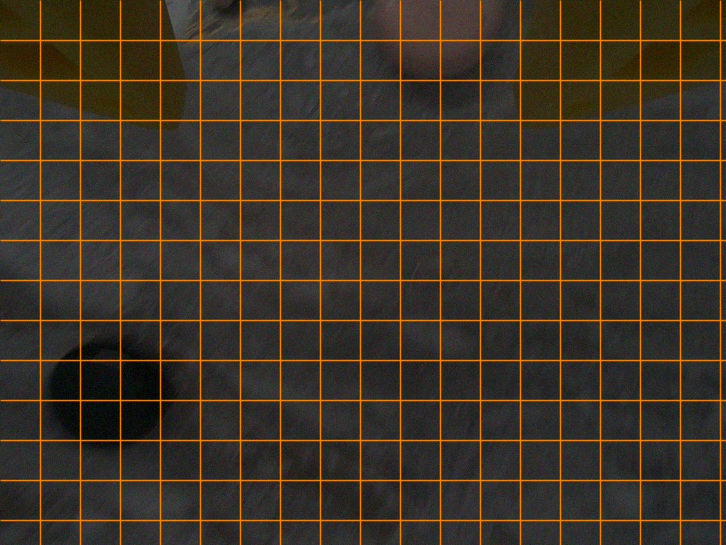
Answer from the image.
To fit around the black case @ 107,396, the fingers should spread 4.8 cm.
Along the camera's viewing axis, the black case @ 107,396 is 18.7 cm out.
